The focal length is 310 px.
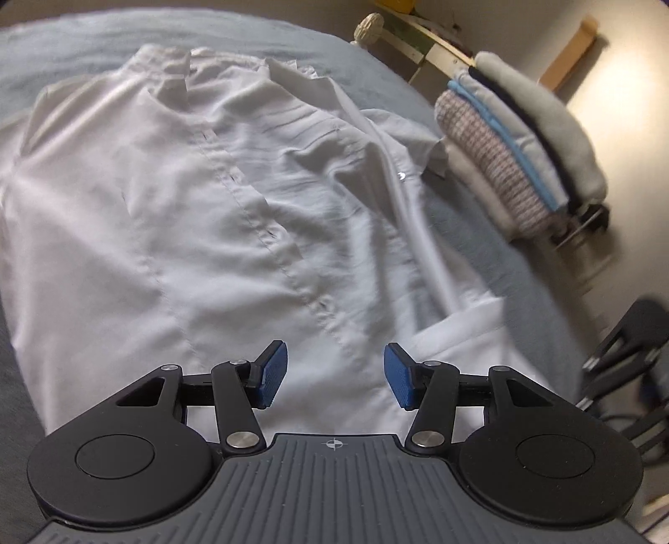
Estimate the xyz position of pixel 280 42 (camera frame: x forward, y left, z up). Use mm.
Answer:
(501, 116, 475)

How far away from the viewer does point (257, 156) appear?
26.5 centimetres

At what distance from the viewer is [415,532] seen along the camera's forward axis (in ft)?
0.123

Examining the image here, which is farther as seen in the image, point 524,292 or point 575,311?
point 575,311

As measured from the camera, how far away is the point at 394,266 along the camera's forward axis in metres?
0.265

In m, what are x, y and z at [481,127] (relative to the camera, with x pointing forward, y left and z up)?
(0.414, -0.226, 0.231)

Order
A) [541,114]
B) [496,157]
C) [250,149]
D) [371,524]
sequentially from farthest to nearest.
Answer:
[496,157] → [541,114] → [250,149] → [371,524]

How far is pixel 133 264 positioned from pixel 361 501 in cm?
17.7

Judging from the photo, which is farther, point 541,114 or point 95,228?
point 541,114

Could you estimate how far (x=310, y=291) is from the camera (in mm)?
211

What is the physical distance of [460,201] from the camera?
41.8 centimetres

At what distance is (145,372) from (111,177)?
0.148 metres

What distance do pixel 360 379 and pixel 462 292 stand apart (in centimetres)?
14.2

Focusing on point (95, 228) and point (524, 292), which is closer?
point (95, 228)

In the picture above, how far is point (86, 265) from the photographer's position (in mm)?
141

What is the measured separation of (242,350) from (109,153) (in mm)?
191

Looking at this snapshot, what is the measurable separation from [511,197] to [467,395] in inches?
16.36

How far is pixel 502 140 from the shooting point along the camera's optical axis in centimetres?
39.4

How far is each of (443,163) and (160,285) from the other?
409 mm

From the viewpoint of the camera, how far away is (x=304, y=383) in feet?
0.571

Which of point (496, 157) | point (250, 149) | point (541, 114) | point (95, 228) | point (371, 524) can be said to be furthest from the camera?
point (496, 157)

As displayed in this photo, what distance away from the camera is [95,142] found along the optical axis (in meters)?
0.183

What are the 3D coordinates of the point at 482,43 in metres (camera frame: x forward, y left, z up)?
(1.172, -0.762, 1.216)
